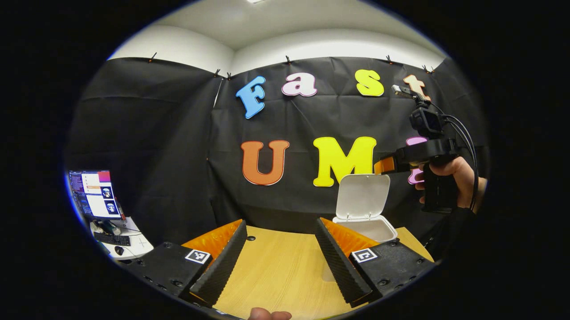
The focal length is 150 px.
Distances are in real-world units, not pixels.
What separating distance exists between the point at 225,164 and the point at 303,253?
731mm

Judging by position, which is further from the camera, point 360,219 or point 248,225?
point 248,225

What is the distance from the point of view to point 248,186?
0.821 metres

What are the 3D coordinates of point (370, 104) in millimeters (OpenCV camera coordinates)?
(494, -375, 644)

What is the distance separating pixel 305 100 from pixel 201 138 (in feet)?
2.328

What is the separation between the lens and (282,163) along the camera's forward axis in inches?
30.72

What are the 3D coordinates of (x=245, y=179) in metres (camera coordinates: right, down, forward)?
(-0.229, 0.119, 0.824)

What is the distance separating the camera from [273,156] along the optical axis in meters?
0.788

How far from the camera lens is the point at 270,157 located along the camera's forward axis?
792mm

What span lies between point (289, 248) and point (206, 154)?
822 millimetres

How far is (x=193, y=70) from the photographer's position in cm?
70.4

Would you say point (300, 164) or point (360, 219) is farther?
point (300, 164)

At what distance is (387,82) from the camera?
1.928ft

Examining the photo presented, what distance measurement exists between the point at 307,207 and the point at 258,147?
0.464m

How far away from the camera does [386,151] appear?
0.602m

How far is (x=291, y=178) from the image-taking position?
2.531 feet
